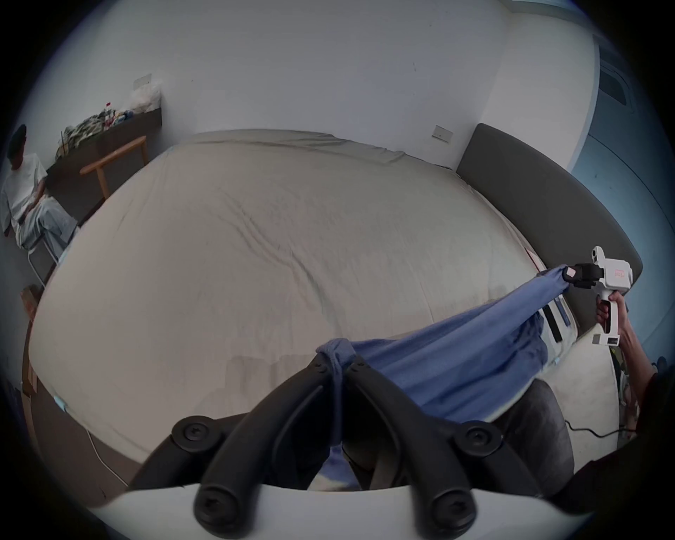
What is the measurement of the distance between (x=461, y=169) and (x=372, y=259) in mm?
1482

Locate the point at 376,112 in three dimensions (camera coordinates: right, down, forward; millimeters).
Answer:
(250, -1019, 1015)

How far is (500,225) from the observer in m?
0.815

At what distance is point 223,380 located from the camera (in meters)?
0.196

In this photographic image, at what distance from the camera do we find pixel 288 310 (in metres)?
0.283

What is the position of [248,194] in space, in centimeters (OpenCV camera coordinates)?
(-23.4, -19.9, 46.7)

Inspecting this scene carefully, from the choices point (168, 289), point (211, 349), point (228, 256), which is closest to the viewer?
point (211, 349)

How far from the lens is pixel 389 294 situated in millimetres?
346

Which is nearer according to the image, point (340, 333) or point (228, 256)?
point (340, 333)

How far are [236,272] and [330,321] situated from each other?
17.3cm

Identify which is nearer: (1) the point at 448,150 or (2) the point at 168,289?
(2) the point at 168,289

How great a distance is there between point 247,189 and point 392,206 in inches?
16.83

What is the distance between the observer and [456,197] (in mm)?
857

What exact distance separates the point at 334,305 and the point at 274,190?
378mm

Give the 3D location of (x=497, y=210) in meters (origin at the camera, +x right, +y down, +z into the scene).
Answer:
(1.015, -0.385, 0.973)

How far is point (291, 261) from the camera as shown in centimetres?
34.7

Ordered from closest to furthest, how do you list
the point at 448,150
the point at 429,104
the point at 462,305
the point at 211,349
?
the point at 211,349, the point at 462,305, the point at 429,104, the point at 448,150

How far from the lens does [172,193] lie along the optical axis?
421 millimetres

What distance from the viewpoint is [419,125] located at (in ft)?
3.574

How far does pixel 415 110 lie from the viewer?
1002 millimetres

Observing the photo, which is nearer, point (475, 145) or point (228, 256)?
point (228, 256)

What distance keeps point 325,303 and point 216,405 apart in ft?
0.693

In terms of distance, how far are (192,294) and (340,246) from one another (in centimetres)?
28.6
